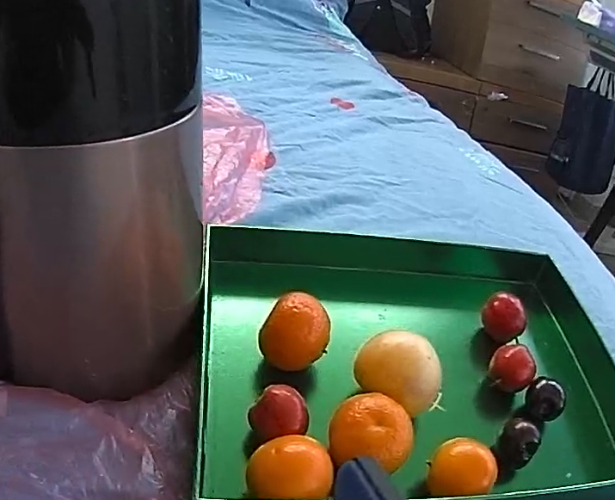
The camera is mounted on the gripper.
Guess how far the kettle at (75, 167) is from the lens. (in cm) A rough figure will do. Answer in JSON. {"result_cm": 20}
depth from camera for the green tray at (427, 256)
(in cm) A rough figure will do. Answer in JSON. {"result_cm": 42}
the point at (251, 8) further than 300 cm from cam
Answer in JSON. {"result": false}
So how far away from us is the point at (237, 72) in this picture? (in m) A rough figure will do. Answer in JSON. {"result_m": 0.88}
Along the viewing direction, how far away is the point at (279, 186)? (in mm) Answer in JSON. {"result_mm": 509}
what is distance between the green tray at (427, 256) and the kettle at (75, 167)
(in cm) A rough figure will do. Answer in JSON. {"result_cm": 29}
